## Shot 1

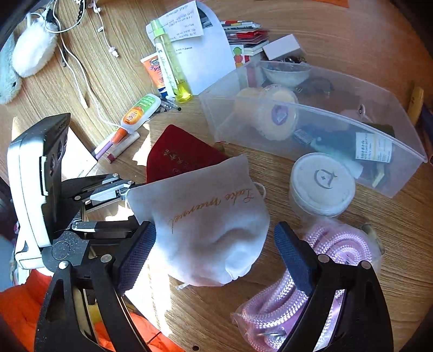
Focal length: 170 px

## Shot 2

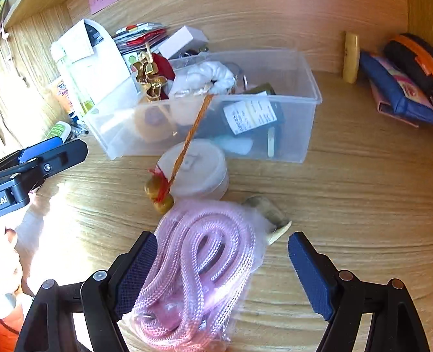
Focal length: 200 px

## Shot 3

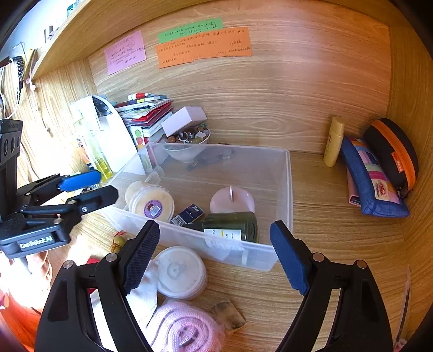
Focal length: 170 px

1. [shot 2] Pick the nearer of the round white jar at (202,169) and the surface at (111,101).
the round white jar at (202,169)
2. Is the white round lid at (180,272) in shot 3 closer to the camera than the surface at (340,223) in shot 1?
nope
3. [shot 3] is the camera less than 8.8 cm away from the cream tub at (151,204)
nope
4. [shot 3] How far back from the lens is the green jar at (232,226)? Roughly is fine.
16 cm
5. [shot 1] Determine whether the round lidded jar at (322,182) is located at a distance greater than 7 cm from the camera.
yep
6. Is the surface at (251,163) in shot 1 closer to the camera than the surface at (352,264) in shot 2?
nope
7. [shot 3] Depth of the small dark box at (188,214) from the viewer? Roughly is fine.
25 cm
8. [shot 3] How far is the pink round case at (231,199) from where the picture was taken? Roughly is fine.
21 cm
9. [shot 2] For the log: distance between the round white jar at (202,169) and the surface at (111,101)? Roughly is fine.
18 cm
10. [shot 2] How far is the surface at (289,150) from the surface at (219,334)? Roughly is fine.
16 cm
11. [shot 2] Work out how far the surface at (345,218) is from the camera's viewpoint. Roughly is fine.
14 cm
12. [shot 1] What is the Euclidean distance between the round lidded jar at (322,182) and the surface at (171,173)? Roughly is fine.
13 cm
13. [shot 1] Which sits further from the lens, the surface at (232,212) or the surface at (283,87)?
the surface at (283,87)
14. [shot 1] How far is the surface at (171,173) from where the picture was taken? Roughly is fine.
14 cm
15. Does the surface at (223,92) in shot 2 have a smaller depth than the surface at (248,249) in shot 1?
nope
